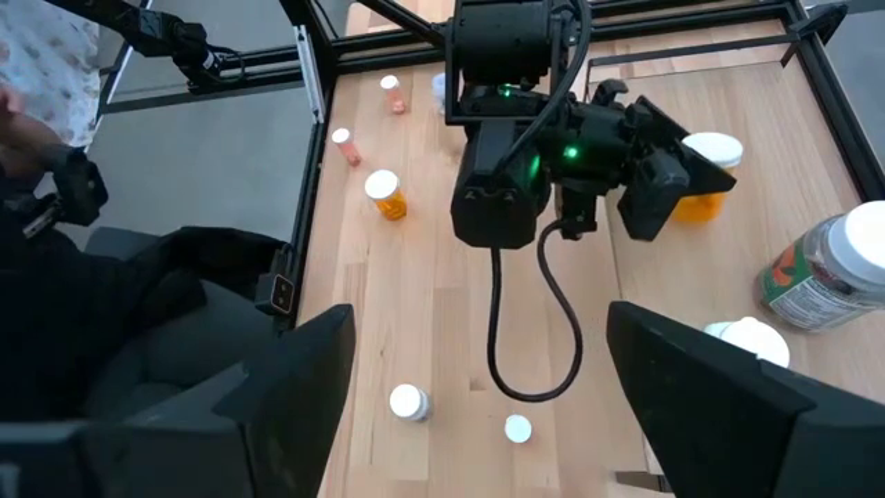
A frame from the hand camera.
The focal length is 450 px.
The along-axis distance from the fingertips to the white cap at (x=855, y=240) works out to 6.5 in.
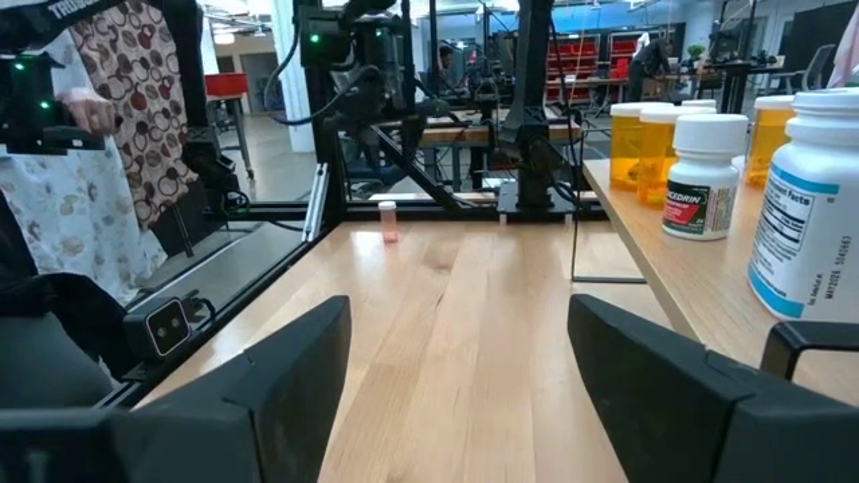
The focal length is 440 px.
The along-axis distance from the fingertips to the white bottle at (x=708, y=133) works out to 5.5 in.
